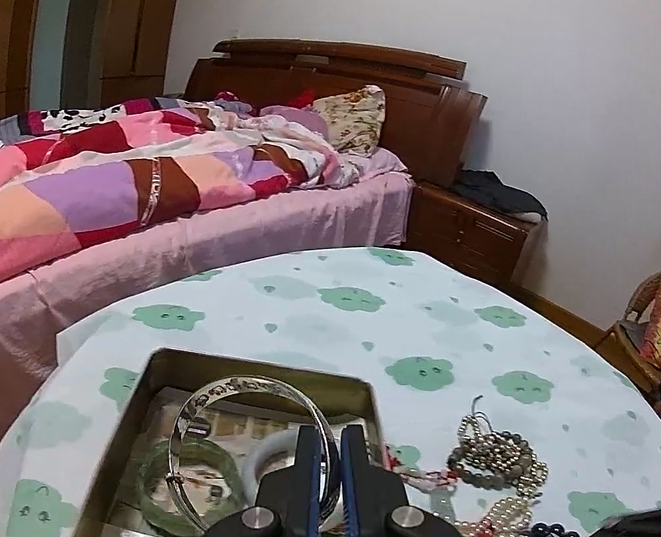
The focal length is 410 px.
Q: I want to know how far the spot at pixel (509, 423) is from the spot at pixel (188, 532). Use millimeters. A rough figure will do. Answer in a sentence.
A: It comes to 263 mm.
Q: From the camera, how far is the spot at pixel (466, 279) (millimeters)? A rough figure will do. Tell me briefly.
A: 531 mm, roughly.
Q: Kindly provide the distance between the spot at pixel (322, 156) and the spot at pixel (466, 279). Use millimeters. A rough figure will do. Tell me briefly.
A: 987 mm or so.
Q: What's the depth to the spot at pixel (207, 502) (millimeters)? A rough figure will do. Answer in a sentence.
A: It's roughly 191 mm from the lens.
Q: distance camera the spot at pixel (594, 417)
Use millimeters. A rough figure will do. Tell me briefly.
A: Roughly 315 mm from the viewpoint.
